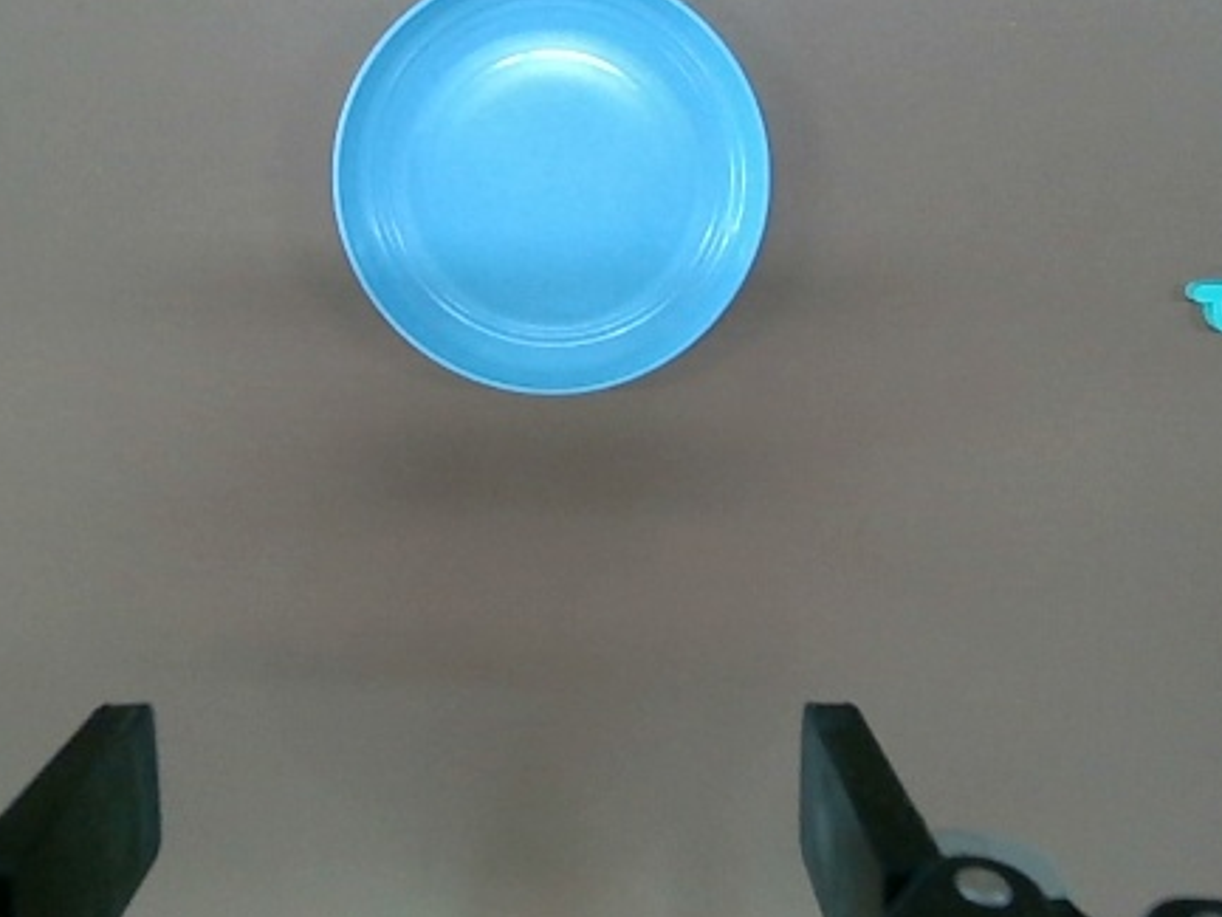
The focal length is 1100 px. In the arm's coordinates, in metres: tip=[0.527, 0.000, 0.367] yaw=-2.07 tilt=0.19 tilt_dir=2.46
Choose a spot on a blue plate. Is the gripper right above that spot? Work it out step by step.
Blue plate: at (551, 139)
Where the gripper would land: (553, 235)
Offset right in the picture ≈ 0.001 m
Offset up in the picture ≈ 0.045 m
Picture right, in the arm's axes = (cos(yaw), sin(yaw)) = (cos(-2.07), sin(-2.07)) = (-0.479, -0.878)
Picture up, in the arm's axes = (-sin(yaw), cos(yaw)) = (0.878, -0.479)
Move = offset right · picture right + offset up · picture up = 0.001 · (-0.479, -0.878) + 0.045 · (0.878, -0.479) = (0.039, -0.022) m
Target = tip + move = (0.527, 0.000) + (0.039, -0.022) = (0.566, -0.022) m
Length of the move = √(0.039² + (-0.022)²) = 0.045 m
Lined up (within 0.02 m)? 0.045 ≥ 0.02, so no
